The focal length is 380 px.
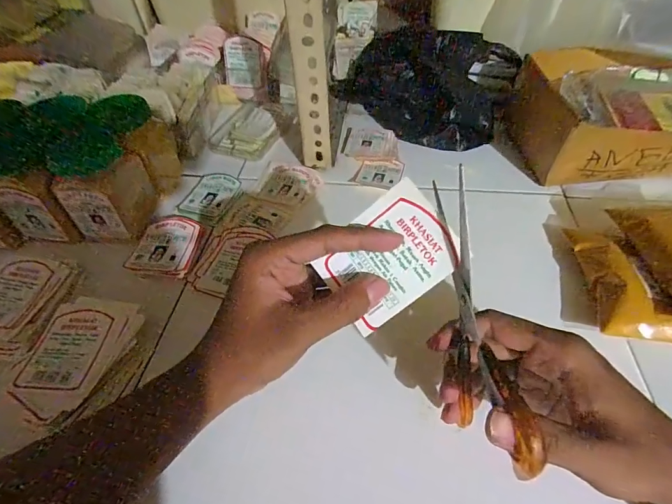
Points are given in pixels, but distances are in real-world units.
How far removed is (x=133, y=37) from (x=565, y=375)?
76.8cm

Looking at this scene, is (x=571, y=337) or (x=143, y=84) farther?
(x=143, y=84)

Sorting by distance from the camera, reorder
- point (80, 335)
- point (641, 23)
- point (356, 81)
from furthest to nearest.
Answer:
point (356, 81)
point (641, 23)
point (80, 335)

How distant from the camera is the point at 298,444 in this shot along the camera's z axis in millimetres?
310

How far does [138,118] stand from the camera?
1.314 feet

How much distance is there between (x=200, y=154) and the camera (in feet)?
1.686

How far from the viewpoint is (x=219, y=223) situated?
0.423 m

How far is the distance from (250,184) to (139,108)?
0.141 m

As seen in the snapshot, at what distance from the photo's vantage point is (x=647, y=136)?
0.383 m

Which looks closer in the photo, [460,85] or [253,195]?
[253,195]

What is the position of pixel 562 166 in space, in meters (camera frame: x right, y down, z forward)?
(0.253, -0.096, 0.423)

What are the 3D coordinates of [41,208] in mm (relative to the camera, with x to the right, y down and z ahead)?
(-304, -44, 391)

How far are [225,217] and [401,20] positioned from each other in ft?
1.457

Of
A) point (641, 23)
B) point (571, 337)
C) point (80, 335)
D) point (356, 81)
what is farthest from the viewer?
point (356, 81)

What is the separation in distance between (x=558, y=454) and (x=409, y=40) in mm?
532

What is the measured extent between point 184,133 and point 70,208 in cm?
17.1

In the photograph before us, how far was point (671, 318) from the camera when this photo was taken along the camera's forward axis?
0.290 m

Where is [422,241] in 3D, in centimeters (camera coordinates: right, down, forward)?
(5.2, -0.6, 22.7)

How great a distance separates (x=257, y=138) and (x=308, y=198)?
13.6 centimetres

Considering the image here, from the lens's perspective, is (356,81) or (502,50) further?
(356,81)

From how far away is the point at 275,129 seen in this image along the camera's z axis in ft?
1.744

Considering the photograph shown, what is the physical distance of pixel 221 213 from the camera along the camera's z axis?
0.435 m

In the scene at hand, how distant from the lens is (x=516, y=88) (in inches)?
18.46
